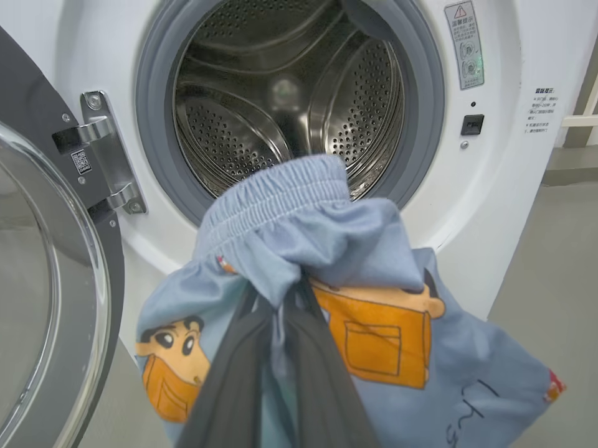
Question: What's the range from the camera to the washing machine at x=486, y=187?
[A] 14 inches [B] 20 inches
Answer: A

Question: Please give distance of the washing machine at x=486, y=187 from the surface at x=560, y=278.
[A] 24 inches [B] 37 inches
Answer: A

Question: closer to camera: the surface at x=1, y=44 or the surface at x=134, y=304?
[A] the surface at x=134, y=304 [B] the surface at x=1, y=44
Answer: B

